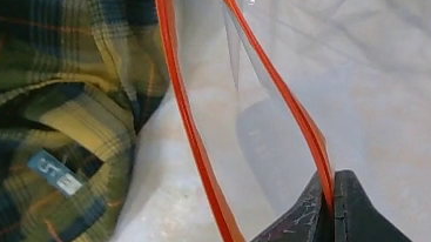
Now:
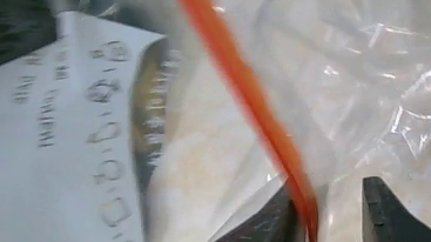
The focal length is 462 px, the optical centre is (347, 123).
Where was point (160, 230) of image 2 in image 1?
[148, 185]
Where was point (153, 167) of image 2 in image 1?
[151, 113]
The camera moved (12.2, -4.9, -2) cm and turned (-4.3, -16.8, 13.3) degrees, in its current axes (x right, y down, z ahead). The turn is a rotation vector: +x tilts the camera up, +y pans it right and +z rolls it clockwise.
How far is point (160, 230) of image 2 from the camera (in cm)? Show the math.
Match in image 1: (148, 185)
Lens distortion: small
With the camera's turn undone = (148, 185) rotated by (4.3, 16.8, -13.3) degrees = (308, 172)
Disparity in x = 308 − 160 = 148 px
Pixels from centre = 308 − 347 = -39 px
Depth = (focal length × move right − pixels from centre × move ahead) ÷ disparity = (462 × 12.2 − (-39) × (-2)) ÷ 148 = (5636.4 − 78) ÷ 148 = 5558.4 ÷ 148 = 37.6 cm
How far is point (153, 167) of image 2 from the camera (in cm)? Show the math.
Match in image 1: (151, 113)
Lens distortion: small
With the camera's turn undone = (151, 113) rotated by (4.3, 16.8, -13.3) degrees = (295, 107)
Disparity in x = 295 − 153 = 142 px
Pixels from centre = 295 − 347 = -52 px
Depth = (focal length × move right − pixels from centre × move ahead) ÷ disparity = (462 × 12.2 − (-52) × (-2)) ÷ 142 = (5636.4 − 104) ÷ 142 = 5532.4 ÷ 142 = 39.0 cm
